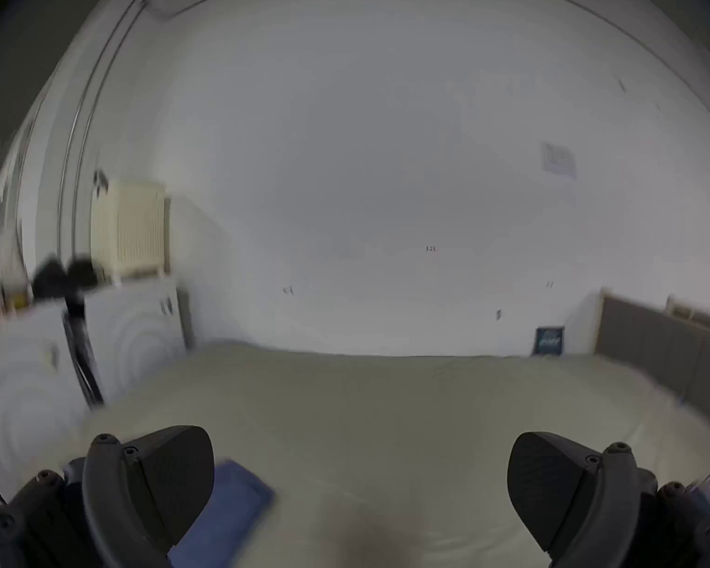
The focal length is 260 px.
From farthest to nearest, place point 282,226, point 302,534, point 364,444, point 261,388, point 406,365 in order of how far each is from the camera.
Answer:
point 282,226 > point 406,365 > point 261,388 > point 364,444 > point 302,534

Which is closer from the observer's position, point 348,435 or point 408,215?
point 348,435

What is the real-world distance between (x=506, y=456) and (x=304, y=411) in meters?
0.536

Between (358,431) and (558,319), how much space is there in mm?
1119

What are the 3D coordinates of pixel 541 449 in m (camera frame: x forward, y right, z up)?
(0.056, 0.058, -0.050)

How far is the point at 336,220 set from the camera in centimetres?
113.2

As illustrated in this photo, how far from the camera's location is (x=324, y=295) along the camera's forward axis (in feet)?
3.862

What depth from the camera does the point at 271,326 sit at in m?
1.234

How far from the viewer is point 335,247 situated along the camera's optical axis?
1146 millimetres

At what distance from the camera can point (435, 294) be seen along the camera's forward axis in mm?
1112

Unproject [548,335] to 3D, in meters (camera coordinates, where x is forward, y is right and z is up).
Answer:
(1.052, 0.959, -0.233)

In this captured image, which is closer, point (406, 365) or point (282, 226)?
point (406, 365)

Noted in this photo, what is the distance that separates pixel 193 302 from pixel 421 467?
53.71 inches

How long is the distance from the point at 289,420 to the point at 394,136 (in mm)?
1164

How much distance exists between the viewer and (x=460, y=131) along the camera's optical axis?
101.2cm

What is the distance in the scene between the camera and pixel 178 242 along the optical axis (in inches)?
49.44

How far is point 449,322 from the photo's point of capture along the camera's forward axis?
1116mm

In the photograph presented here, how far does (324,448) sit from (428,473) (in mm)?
241

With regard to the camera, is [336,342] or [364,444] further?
[336,342]

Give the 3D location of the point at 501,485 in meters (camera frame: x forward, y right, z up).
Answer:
(0.353, 0.284, -0.386)

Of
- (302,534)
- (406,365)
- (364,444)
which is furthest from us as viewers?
(406,365)

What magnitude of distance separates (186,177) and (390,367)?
4.706 feet

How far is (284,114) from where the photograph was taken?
109.9 centimetres
